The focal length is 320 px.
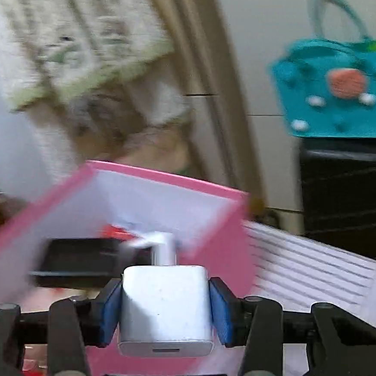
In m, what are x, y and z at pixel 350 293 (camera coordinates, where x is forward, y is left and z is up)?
(0.259, -0.153, -0.094)

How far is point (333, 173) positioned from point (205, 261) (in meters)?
0.605

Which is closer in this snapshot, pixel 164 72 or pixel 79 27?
pixel 79 27

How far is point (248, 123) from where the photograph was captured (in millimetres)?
1048

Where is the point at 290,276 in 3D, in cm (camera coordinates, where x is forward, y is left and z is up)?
(29.7, -10.3, -8.5)

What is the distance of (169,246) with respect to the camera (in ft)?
1.086

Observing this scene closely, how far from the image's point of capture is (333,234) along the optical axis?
80.2 centimetres

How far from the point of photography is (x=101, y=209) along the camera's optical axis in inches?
15.48

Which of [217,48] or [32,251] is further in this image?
[217,48]

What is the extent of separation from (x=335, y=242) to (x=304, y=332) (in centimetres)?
82.4

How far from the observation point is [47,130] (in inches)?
37.52

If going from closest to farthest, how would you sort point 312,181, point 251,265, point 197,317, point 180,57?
point 197,317
point 251,265
point 312,181
point 180,57

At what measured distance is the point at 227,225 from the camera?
0.772 feet

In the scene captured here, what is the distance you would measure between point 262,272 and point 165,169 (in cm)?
91.4

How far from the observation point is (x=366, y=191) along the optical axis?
2.261 ft

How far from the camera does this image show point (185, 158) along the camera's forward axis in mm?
1245

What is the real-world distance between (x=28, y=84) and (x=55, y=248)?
69.7 centimetres
